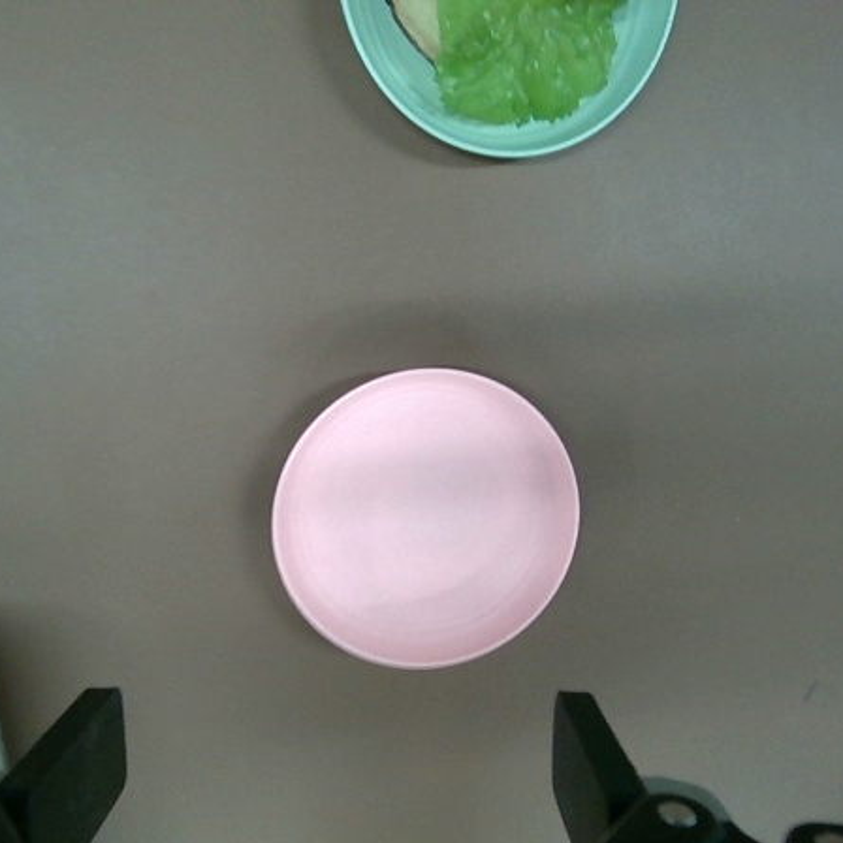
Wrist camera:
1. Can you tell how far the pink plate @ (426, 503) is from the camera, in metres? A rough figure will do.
0.49 m
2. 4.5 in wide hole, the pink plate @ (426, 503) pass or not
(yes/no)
No
